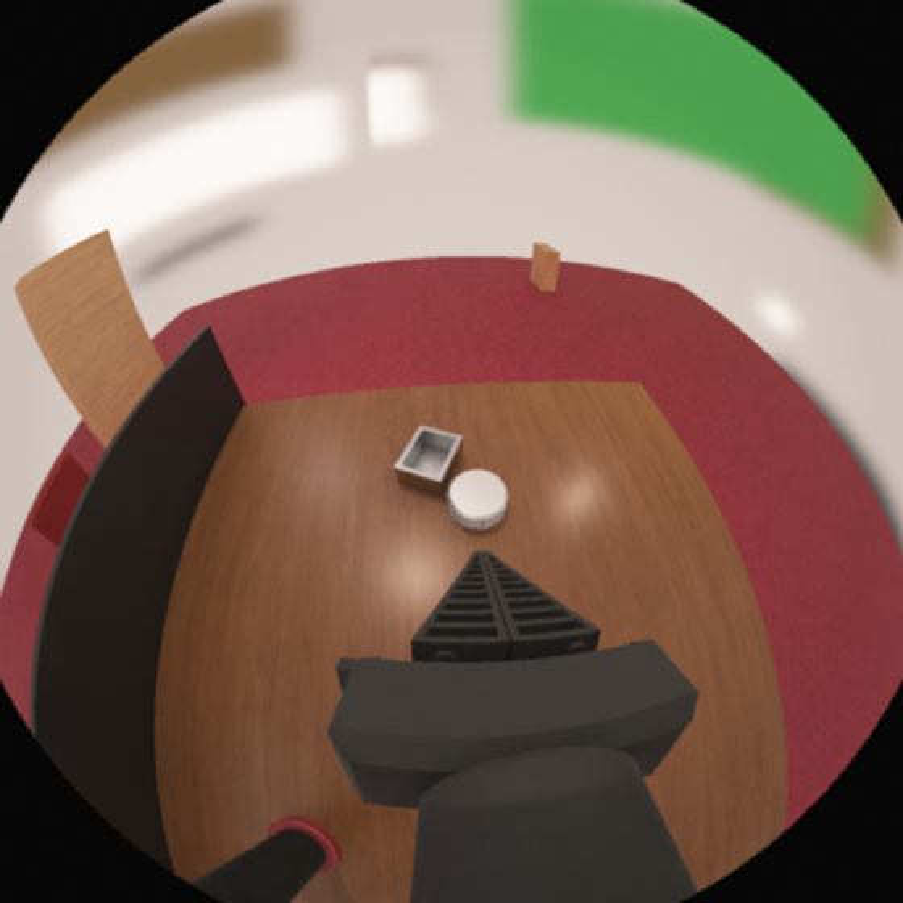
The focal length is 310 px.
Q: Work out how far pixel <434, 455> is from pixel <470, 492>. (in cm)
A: 11 cm
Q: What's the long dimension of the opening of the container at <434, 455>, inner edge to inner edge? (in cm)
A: 8 cm
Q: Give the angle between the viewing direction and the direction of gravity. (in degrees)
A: 41 degrees
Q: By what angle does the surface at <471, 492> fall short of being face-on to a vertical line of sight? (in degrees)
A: 0 degrees
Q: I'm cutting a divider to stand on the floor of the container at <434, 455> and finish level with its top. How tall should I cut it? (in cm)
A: 3 cm
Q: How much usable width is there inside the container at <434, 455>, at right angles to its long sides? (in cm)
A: 6 cm
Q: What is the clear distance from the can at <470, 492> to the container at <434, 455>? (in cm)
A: 1 cm
